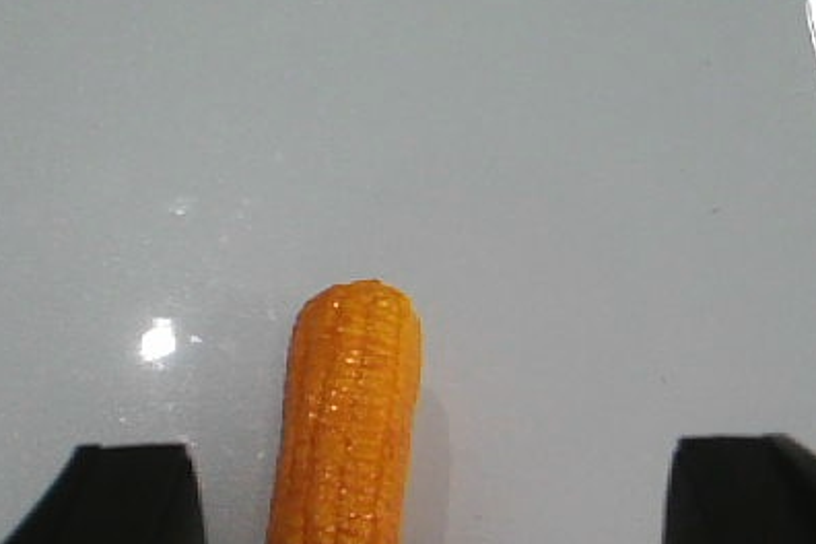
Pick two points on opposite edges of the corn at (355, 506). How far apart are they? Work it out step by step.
Physical size ≈ 3.8 cm
Opposite edges: (273, 497), (400, 511)
Size in pixels = sqrt((400 - 273)^2 + (511 - 497)^2) = 128 px
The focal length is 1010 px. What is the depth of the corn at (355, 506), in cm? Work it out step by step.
Distance = focal length * physical size / size in pixels = 1010 * 3.8 / 128 = 30.0 cm
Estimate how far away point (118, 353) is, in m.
0.370
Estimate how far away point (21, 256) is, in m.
0.394
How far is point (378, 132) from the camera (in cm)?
43.6
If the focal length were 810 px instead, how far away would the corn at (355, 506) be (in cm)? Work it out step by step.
Distance = focal length * physical size / size in pixels = 810 * 3.8 / 128 = 24.0 cm
